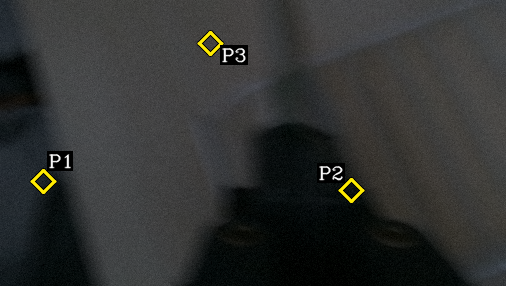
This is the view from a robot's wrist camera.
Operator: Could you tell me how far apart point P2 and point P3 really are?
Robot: 11.4 in.
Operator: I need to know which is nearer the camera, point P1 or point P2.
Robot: Point P2.
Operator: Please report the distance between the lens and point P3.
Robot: 14.0 in.
